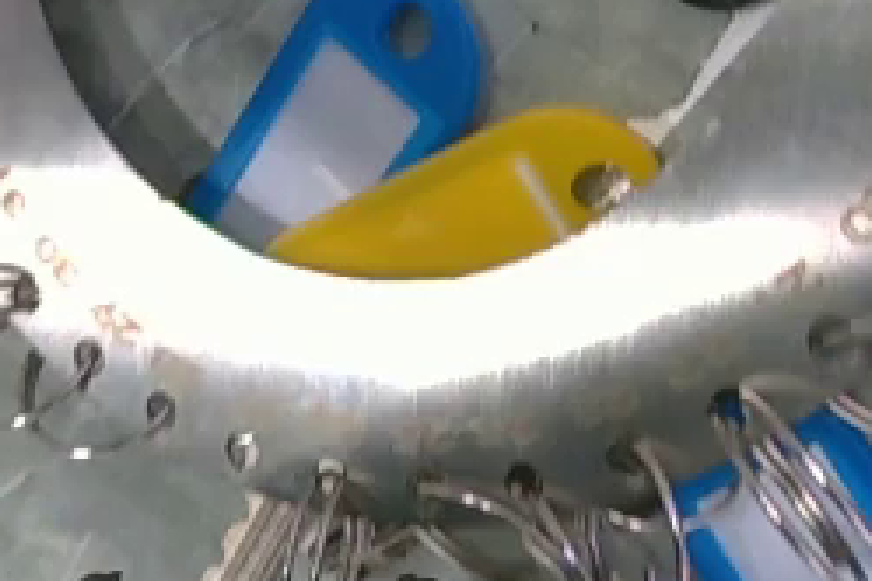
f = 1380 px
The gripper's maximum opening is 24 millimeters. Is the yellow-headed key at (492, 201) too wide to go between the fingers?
no

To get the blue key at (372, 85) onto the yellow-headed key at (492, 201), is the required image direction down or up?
down

